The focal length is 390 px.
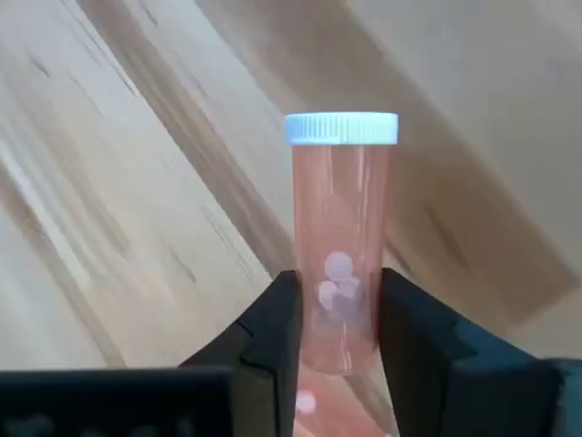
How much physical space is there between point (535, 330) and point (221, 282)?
0.118 m

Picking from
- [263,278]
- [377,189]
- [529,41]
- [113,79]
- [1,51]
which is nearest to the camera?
[377,189]

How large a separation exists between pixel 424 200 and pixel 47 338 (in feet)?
0.644

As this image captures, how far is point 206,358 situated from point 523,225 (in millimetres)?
114

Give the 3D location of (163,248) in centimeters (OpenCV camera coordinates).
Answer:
(-5.7, 1.3, 17.6)

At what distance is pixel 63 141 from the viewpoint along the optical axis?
0.635 ft

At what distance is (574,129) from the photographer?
121 mm

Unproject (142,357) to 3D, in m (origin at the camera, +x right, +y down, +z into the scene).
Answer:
(-0.069, 0.064, 0.183)

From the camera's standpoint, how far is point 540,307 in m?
0.127

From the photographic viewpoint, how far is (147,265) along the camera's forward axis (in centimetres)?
18.0

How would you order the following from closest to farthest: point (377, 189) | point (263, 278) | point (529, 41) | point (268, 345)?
1. point (268, 345)
2. point (377, 189)
3. point (529, 41)
4. point (263, 278)

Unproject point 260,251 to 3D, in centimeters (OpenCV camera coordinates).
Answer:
(-1.2, 1.4, 16.0)

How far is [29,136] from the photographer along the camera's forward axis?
7.92 inches

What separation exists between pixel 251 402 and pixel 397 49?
0.131m

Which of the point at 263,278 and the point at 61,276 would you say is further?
the point at 61,276

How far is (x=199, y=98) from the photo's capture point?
167mm

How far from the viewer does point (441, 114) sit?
13.4 centimetres

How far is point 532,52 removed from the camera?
12.4 cm

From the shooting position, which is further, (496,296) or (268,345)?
(496,296)

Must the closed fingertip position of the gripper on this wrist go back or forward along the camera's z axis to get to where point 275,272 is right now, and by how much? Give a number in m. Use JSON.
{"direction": "forward", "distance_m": 0.049}

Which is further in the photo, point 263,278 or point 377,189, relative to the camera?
point 263,278

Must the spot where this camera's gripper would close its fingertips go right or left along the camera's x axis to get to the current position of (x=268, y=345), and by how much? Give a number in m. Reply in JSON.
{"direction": "left", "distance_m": 0.017}

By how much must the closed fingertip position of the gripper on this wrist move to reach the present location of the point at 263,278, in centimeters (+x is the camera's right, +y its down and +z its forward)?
(-2.5, 0.6, 5.1)

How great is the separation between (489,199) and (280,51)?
3.75 inches

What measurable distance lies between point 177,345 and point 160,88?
114 millimetres

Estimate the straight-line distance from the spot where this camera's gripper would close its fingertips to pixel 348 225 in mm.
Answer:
25

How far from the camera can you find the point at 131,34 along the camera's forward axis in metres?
0.177
